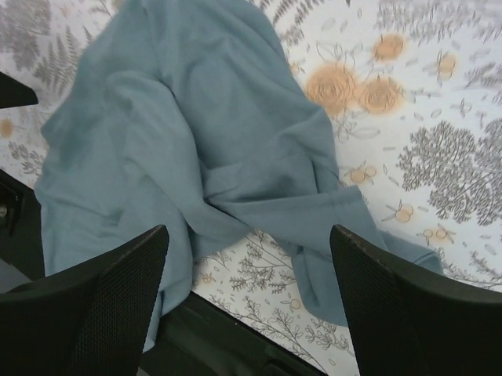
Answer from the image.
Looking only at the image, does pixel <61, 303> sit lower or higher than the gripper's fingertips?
lower
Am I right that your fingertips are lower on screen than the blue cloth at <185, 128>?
yes
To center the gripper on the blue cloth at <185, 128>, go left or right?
left
